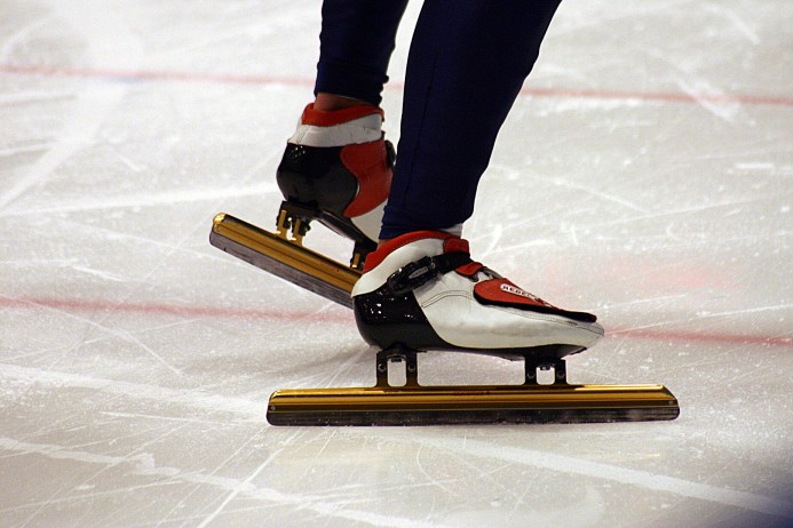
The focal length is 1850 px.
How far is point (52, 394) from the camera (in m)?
2.028
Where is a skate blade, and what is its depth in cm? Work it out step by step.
Location: (473, 405)
Endpoints: (270, 408), (675, 401)
Size in the image = √((675 - 270)² + (408 - 401)²) = 405 px
Physical size ≈ 42.7 cm
Distance = focal length × physical size / size in the image = 1850 × 42.7 / 405 = 195.0 cm
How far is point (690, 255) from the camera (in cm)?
249.6
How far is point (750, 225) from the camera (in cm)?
260.7
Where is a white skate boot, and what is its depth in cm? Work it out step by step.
Location: (458, 304)
Endpoints: (362, 279), (597, 341)
Size in the image = √((597 - 362)² + (341 - 279)²) = 243 px
Physical size ≈ 26.4 cm
Distance = focal length × physical size / size in the image = 1850 × 26.4 / 243 = 201.0 cm
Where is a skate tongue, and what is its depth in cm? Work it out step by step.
Location: (521, 300)
Endpoints: (474, 287), (594, 320)
Size in the image = √((594 - 474)² + (320 - 287)²) = 124 px
Physical size ≈ 13.5 cm
Distance = focal length × physical size / size in the image = 1850 × 13.5 / 124 = 201.4 cm
